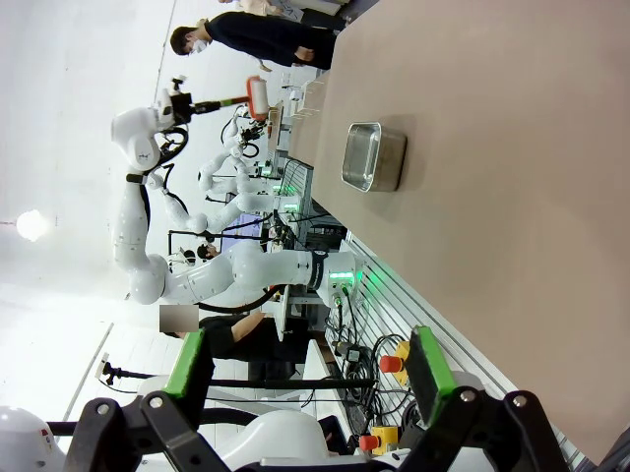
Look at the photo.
* **the point at (573, 160) range from camera:** 26.9 centimetres
* **the point at (29, 236) vs the point at (281, 263) farther:** the point at (29, 236)
* **the point at (33, 189) depth value:** 365.7 centimetres
* **lens-to-point at (320, 163) distance:** 116.9 centimetres
* **distance from the point at (406, 268) to the point at (29, 236):** 440.5 centimetres
